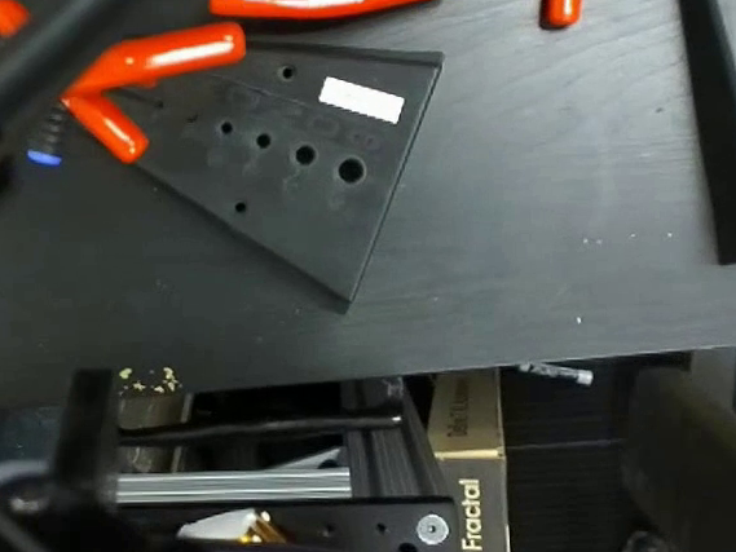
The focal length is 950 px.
the depth at the wedge near <325, 215>?
(A) 24.5 cm
(B) 51.9 cm
(C) 109.6 cm
(D) 231.8 cm
Answer: B
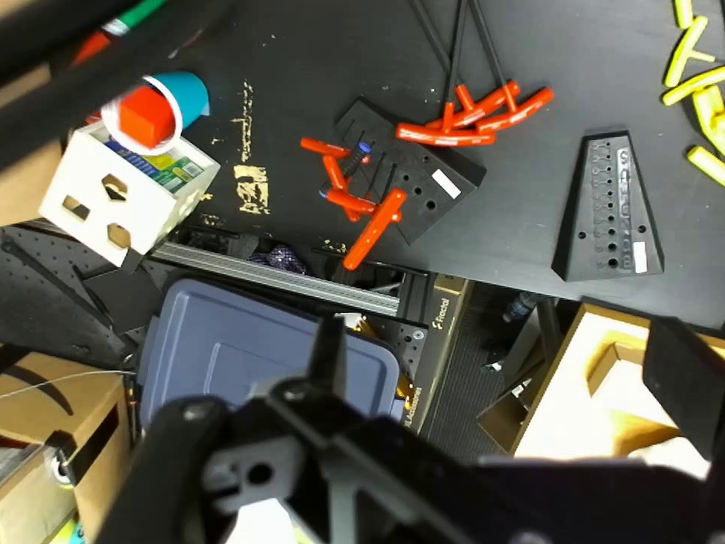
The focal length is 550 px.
the depth at the black desk near <325, 64>?
(A) 109.9 cm
(B) 48.2 cm
(C) 72.8 cm
(D) 31.9 cm
Answer: C
